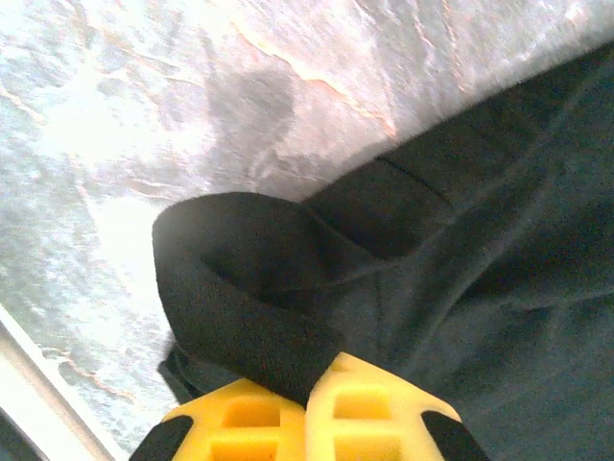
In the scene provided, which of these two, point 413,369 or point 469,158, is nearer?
point 469,158

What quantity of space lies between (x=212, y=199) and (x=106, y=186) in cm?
4.0

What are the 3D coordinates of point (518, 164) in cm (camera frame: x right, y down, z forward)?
(8.7, -2.7, 15.0)

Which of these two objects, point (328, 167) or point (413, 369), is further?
point (413, 369)

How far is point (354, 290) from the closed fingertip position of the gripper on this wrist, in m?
0.07

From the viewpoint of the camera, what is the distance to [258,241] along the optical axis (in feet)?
0.48

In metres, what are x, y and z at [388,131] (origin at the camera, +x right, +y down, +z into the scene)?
(0.034, -0.040, 0.150)

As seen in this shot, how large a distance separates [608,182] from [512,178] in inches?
1.80

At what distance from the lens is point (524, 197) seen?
0.515 feet

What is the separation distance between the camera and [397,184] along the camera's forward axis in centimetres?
14.9

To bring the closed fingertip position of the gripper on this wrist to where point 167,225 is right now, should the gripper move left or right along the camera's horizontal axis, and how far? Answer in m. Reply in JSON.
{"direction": "left", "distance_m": 0.054}

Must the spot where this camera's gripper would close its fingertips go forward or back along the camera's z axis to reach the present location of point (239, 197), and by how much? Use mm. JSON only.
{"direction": "forward", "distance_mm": 55}

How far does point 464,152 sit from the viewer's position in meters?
0.15

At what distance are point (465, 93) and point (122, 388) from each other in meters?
0.20

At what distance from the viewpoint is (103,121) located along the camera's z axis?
0.14 meters

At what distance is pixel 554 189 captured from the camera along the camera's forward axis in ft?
0.52

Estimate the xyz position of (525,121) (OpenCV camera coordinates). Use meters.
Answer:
(0.088, -0.043, 0.147)

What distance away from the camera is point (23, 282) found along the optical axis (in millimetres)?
150

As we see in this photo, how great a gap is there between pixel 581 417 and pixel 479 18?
20.8 centimetres

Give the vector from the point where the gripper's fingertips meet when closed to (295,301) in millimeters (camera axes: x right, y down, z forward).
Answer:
(-4, -6, 60)

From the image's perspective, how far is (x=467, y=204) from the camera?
15.1 cm

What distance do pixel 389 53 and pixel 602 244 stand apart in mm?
127

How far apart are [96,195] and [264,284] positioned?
0.07 metres

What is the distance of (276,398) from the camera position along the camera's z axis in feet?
0.23
